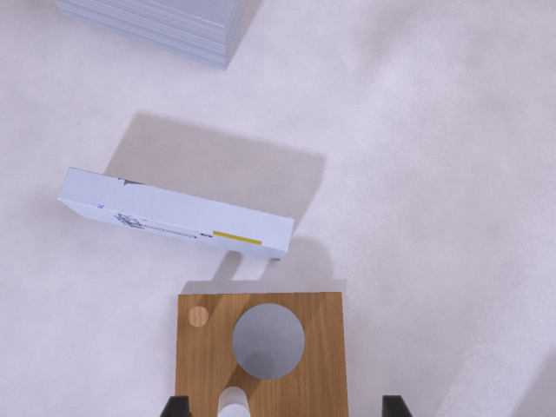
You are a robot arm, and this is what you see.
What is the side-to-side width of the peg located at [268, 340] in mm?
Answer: 48 mm
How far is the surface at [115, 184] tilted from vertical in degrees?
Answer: 90 degrees
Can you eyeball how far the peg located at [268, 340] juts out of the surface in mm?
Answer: 38 mm
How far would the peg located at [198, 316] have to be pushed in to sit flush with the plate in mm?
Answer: 30 mm
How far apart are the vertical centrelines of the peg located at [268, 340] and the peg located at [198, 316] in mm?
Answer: 49 mm
